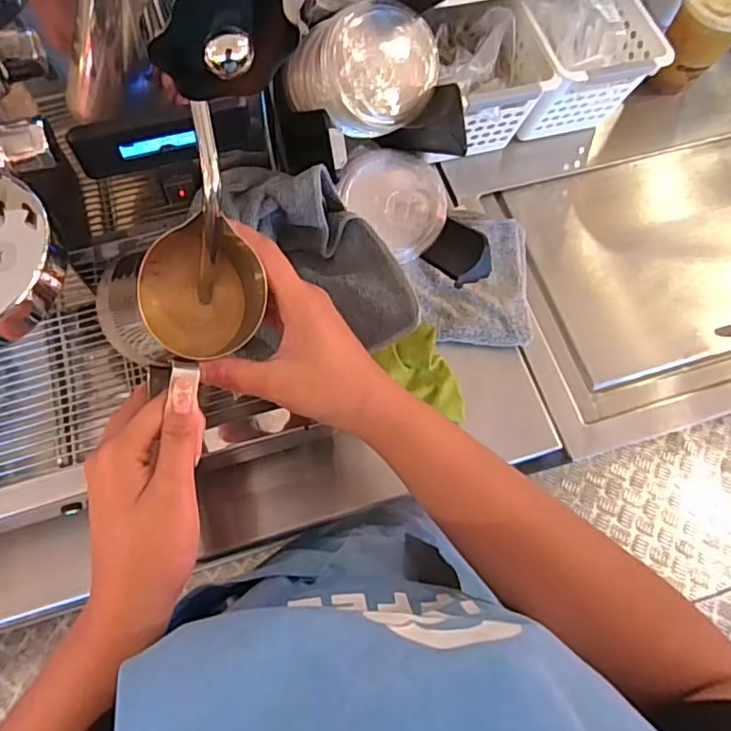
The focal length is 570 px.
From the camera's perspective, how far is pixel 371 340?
0.40 meters

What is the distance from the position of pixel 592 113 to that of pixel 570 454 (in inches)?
15.32

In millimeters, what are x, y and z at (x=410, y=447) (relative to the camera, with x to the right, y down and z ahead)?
(23, 44, 343)

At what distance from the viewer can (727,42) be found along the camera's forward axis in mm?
624

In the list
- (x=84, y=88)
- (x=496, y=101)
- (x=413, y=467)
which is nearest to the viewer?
(x=413, y=467)

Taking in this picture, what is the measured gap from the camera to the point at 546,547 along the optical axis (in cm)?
34.4

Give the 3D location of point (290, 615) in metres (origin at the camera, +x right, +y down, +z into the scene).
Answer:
(-0.036, 0.108, 0.271)

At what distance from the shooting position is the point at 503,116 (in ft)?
2.00

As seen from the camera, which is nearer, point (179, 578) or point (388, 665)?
point (388, 665)

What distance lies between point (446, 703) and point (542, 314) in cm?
47.2

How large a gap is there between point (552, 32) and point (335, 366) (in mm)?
487

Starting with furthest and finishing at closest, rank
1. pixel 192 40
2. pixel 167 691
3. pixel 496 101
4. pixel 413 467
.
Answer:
pixel 496 101, pixel 413 467, pixel 167 691, pixel 192 40

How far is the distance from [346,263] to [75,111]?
248mm

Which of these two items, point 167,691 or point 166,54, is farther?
point 167,691

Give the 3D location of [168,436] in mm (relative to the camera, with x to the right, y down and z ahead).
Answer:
(-107, 36, 306)

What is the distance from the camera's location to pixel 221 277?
37.4cm

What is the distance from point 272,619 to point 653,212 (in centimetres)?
84.4

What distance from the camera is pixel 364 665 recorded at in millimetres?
244

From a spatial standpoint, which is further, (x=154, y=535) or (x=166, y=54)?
(x=154, y=535)

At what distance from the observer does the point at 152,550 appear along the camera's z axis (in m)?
0.29

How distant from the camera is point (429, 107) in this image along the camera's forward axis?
41.8 cm

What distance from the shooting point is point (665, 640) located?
0.33 meters

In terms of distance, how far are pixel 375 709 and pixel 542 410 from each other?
0.42m
